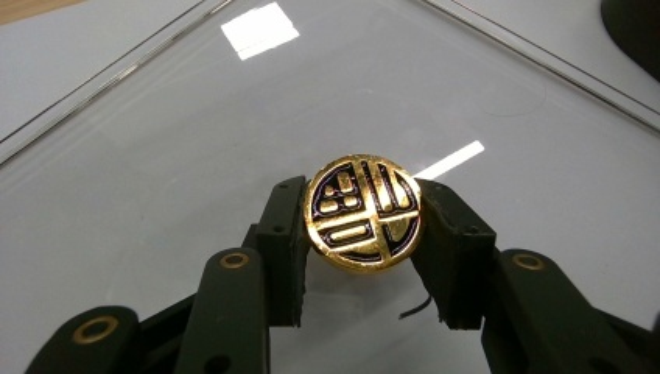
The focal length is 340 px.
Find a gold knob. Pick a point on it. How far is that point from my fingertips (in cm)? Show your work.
Where the fingertips would meet: pixel (358, 209), depth ≈ 11.4 cm
Gold knob: pixel (363, 212), depth ≈ 8.5 cm
Ahead = object depth − fingertip depth = 8.5 − 11.4 = -2.9 cm
Right of the fingertips ≈ -0.1 cm
Down from the fingertips ≈ -0.1 cm
Straight-line distance = √(ahead² + right² + down²) = √((-2.9)² + (-0.1)² + (-0.1)²) = 2.9 cm
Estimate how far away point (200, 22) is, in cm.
16.7
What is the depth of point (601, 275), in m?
0.124
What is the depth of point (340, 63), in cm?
15.9
